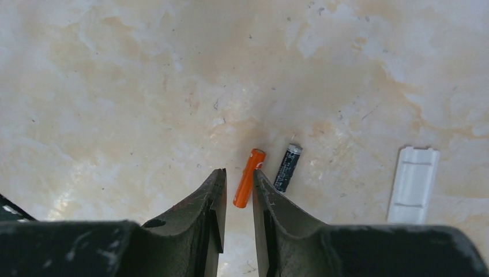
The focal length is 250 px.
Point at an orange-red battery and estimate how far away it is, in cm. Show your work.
Location: (257, 156)
Edges: (237, 207), (260, 149)
Size in the image = √((260 − 237)² + (207 − 149)²) = 62 px
Physical size ≈ 4.5 cm
Distance from the camera = focal length × physical size / size in the image = 250 × 4.5 / 62 = 18.1 cm
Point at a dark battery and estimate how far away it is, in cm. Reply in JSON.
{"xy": [294, 150], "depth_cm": 16.3}
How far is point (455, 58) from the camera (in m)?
0.147
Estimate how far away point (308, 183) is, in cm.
17.6
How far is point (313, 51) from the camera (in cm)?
15.6
